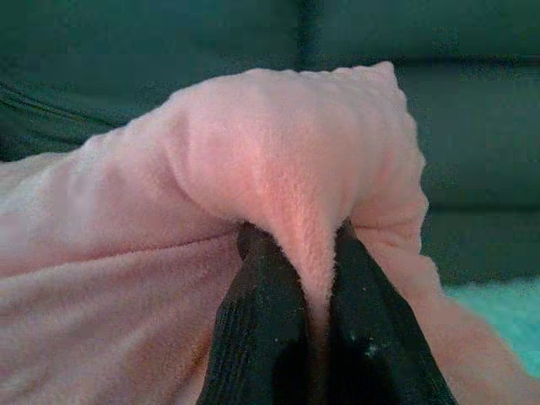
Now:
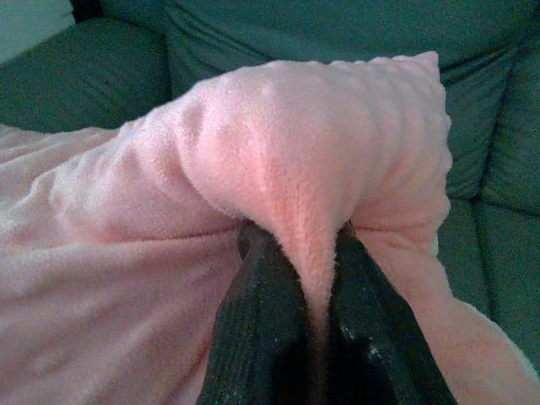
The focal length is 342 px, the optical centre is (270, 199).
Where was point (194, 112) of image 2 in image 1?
moved
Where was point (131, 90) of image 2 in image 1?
out of view
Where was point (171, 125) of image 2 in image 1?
moved
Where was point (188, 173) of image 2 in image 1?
moved
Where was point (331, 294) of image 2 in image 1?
on the gripper
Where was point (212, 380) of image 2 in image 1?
on the gripper
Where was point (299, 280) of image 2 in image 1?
on the gripper
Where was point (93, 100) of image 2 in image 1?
out of view
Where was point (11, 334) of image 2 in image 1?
out of view
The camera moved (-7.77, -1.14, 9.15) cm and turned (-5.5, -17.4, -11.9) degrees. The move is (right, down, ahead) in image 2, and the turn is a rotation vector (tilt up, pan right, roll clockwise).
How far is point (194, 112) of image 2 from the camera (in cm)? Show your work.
Same point in image 1: it moved, so can't triangulate
Estimated depth ≈ 9.1 cm
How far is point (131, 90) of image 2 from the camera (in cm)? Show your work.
Same point in image 1: out of view, so can't triangulate
Estimated depth ≈ 49.3 cm
